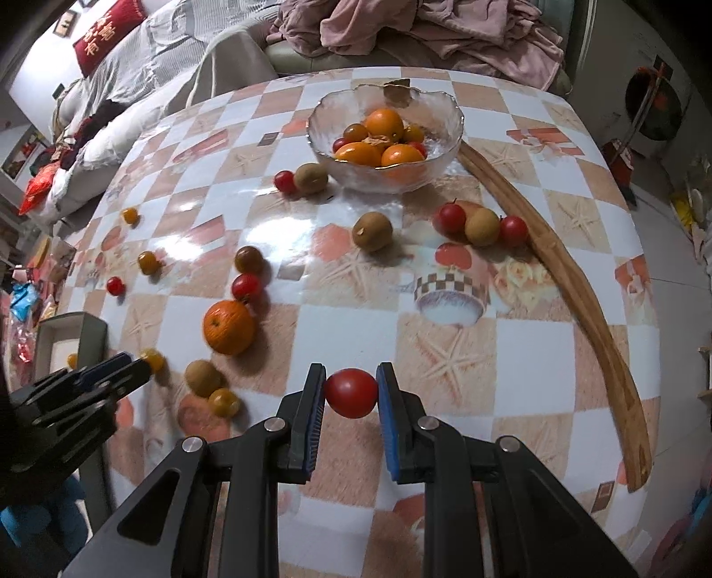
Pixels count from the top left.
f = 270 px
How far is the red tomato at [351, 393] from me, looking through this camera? 10.2cm
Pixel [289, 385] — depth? 16.6cm
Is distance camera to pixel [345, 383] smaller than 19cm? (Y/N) Y
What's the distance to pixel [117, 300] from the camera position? 22.1cm
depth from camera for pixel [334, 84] 27.5cm
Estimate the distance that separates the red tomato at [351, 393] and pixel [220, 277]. 15.5cm
